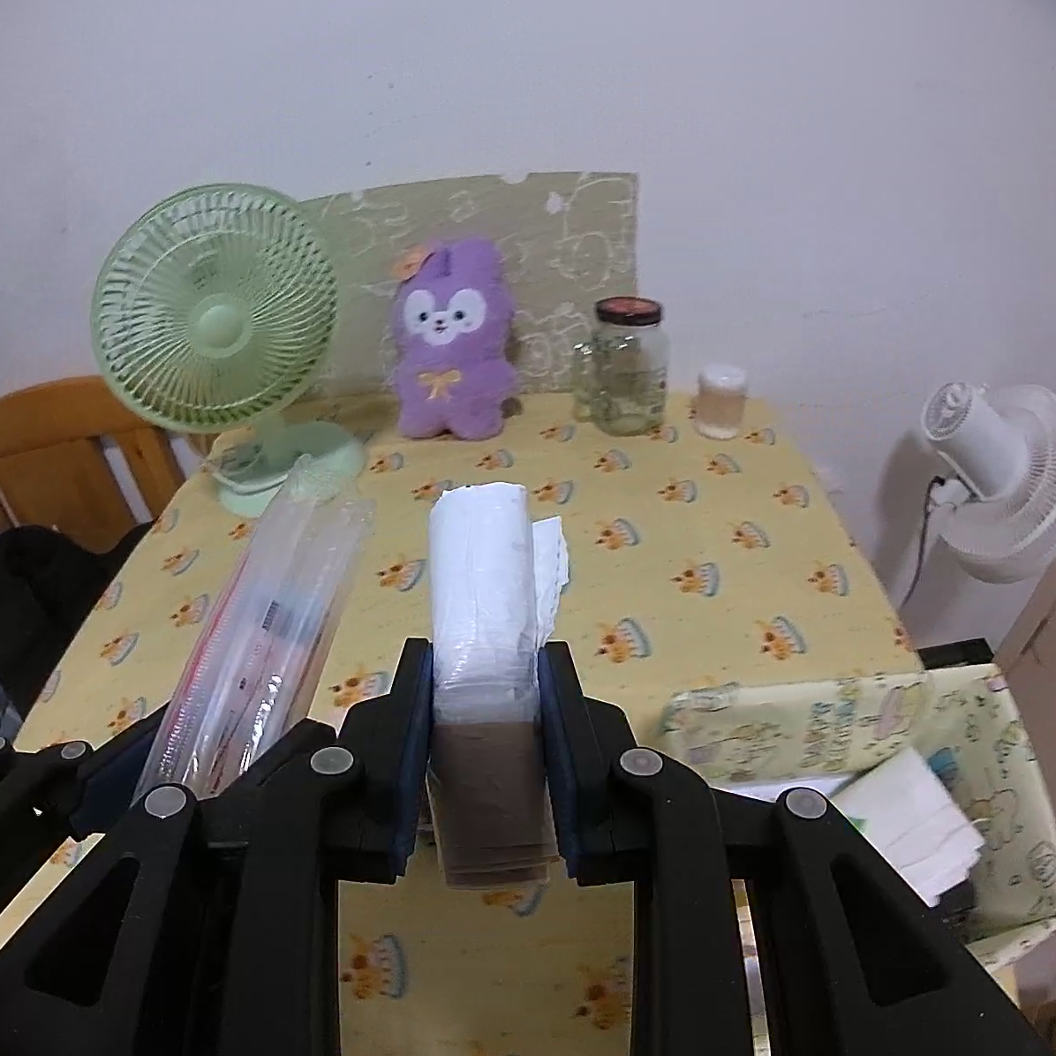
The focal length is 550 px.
distance the green desk fan at pixel (218, 342) and the small white cup at pixel (721, 390)
a. 92.4 cm
b. 25.2 cm
c. 48.3 cm
d. 13.2 cm
Answer:
c
Between the patterned fabric basket at pixel (845, 712) and the green desk fan at pixel (218, 342), which is further from where the shot was taken?
a. the green desk fan
b. the patterned fabric basket
Answer:
a
Check whether the width of the purple plush toy at pixel (456, 342) is under 10 cm.
a. Yes
b. No
Answer:
b
